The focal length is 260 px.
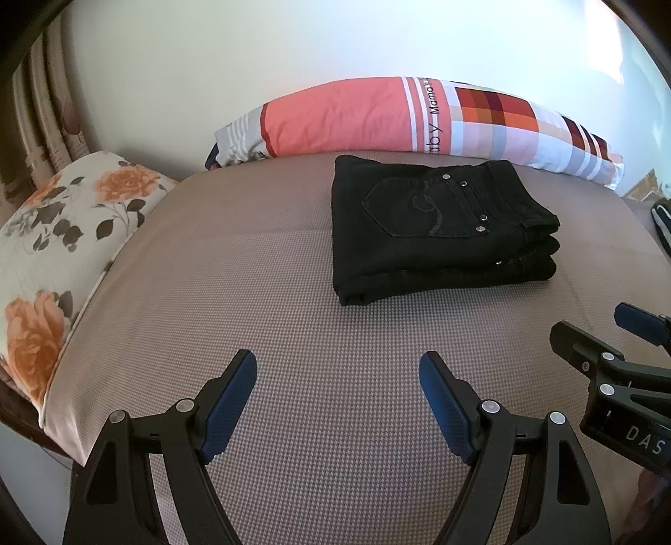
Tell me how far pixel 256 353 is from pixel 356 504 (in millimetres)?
150

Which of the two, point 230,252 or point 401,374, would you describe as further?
point 230,252

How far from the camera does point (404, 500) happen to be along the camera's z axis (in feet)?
0.407

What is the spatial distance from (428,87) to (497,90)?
15.9 cm

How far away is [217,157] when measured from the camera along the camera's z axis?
0.528m

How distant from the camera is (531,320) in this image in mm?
196

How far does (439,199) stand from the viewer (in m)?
0.279

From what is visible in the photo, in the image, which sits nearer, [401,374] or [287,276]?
[401,374]

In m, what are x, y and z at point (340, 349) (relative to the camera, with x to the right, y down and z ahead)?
(0.004, 0.054, 0.210)

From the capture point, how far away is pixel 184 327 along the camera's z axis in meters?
0.241

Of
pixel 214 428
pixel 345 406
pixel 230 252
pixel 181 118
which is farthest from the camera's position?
pixel 181 118

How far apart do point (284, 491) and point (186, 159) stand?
0.808m

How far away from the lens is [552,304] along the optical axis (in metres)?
0.202

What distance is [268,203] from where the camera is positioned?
378mm

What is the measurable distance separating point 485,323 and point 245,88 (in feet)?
2.147

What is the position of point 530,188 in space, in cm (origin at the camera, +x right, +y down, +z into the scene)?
(35.6, -17.3, 34.9)

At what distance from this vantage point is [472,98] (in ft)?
1.123

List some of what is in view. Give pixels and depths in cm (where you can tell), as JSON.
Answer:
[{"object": "floral pillow", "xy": [54, 234]}, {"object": "grey-brown bed sheet", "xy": [271, 294], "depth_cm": 25.7}]
